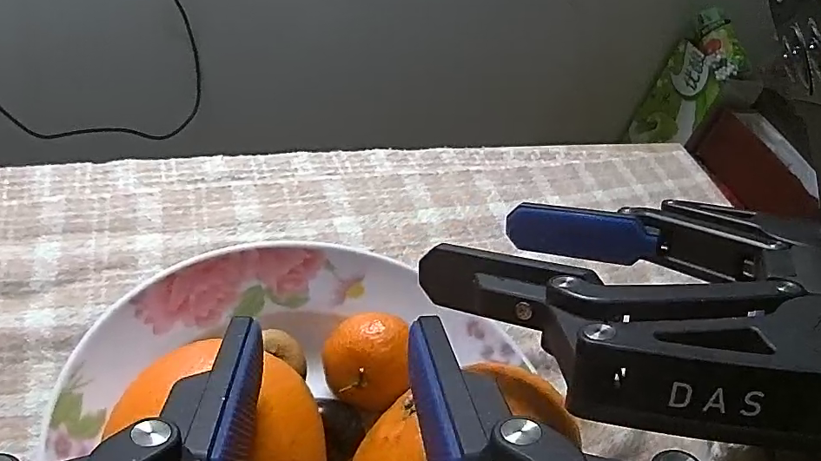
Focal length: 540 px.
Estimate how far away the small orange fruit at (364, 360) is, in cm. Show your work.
Physical size ≈ 3.4 cm
Endpoints: (364, 409), (365, 312)
Apparent size = sqrt((365 - 364)^2 + (409 - 312)^2) = 97 px
Depth = focal length * physical size / apparent size = 540 * 3.4 / 97 = 18.9 cm
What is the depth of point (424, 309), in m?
0.207
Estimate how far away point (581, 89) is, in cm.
75.4
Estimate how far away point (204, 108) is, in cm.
57.3
